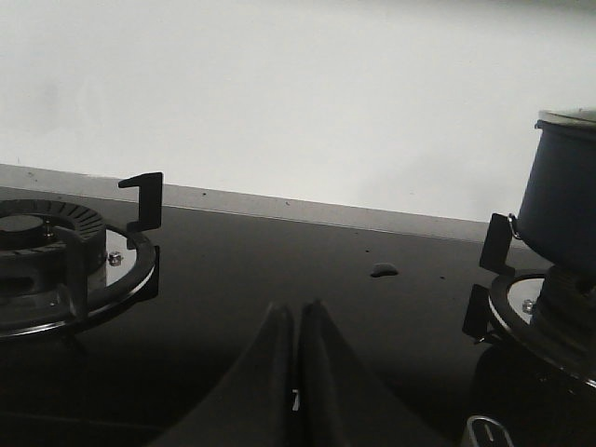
Measured from the camera, the surface at <251, 148> is 566mm away.
The surface at <60, 101> has a depth from the camera of 548mm.
Comparing the surface at <566, 243> and the surface at <2, 155>, the smaller distance from the camera belongs to the surface at <566, 243>.
By my estimate, the surface at <192, 188> is 578mm from the camera.
The z-distance from the camera to the surface at <470, 84> is 541mm.
Seen from the camera, the surface at <277, 41> lies at a depth of 525mm.
